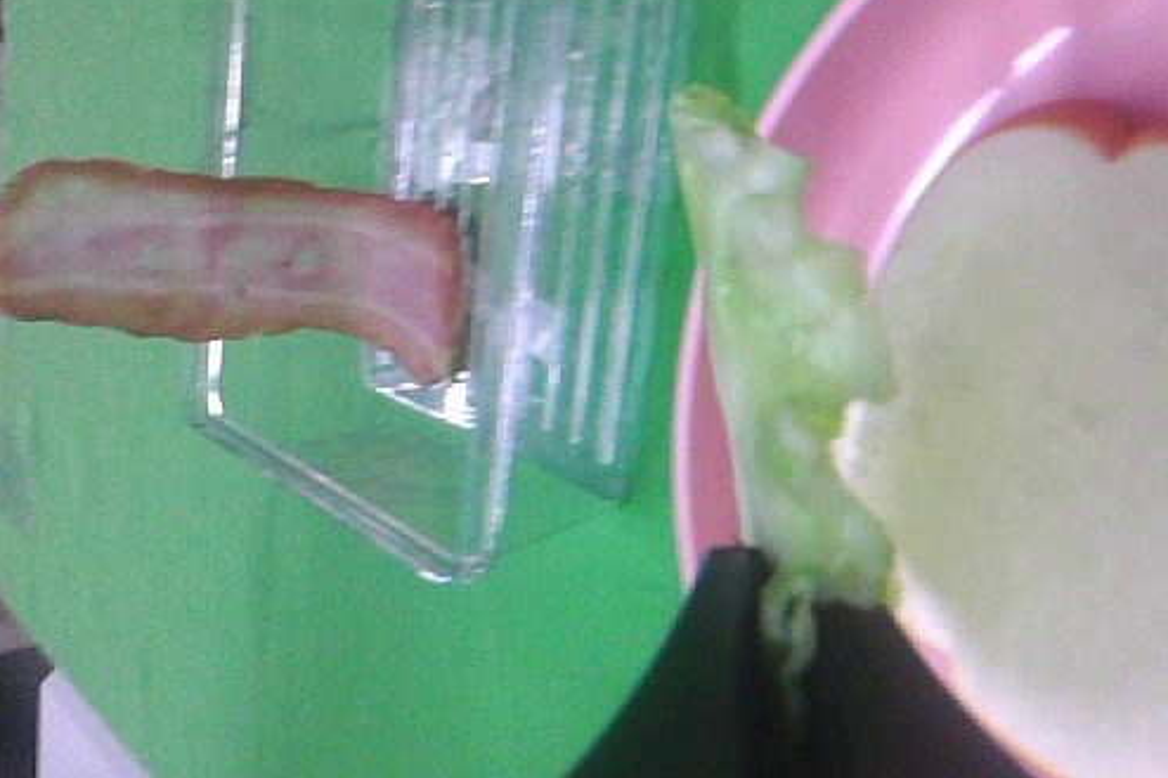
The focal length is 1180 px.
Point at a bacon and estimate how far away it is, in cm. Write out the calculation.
Pixel: (117, 244)
Endpoints: (217, 339), (242, 178)
Size in the image = √((242 - 217)² + (339 - 178)²) = 163 px
Physical size ≈ 4.3 cm
Depth = focal length × physical size / size in the image = 1180 × 4.3 / 163 = 31.1 cm
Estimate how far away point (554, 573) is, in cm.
30.8
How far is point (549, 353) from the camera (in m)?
0.298
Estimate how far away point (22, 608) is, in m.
0.589
